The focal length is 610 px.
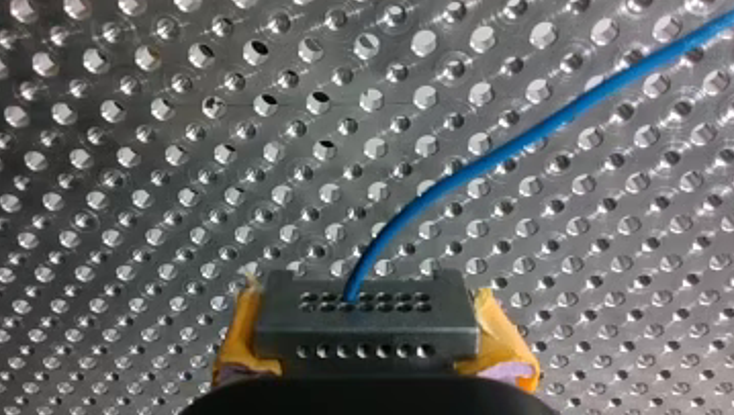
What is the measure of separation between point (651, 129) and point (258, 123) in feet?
0.48

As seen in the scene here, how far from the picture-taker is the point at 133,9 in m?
0.22

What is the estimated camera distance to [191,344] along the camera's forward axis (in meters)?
0.31

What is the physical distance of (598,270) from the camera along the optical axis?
10.54 inches

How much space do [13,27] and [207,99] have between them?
72 millimetres

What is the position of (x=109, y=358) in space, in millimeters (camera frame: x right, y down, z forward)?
(-134, 79, 318)

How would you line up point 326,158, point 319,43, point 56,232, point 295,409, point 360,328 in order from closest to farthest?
point 295,409 < point 360,328 < point 319,43 < point 326,158 < point 56,232

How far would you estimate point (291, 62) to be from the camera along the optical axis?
223mm

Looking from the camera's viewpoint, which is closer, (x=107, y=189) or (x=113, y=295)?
(x=107, y=189)

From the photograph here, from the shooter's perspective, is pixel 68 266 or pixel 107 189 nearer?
pixel 107 189

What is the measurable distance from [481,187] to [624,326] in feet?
0.33

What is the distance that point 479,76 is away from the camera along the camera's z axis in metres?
0.22

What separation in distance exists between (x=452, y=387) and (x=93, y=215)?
0.23 meters

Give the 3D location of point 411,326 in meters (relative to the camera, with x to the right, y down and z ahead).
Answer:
(0.008, 0.021, 0.109)

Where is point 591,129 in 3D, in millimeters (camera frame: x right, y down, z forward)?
(84, -29, 233)

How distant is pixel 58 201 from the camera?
0.27 metres

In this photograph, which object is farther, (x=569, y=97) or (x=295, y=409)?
(x=569, y=97)

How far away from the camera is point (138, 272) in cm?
28.4

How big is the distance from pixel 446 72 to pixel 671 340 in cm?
17.0

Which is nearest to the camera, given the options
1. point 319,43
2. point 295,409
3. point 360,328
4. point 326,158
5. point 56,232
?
point 295,409

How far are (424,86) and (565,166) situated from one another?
0.07 meters

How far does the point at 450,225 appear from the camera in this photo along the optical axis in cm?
25.9

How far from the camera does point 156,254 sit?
10.90 inches
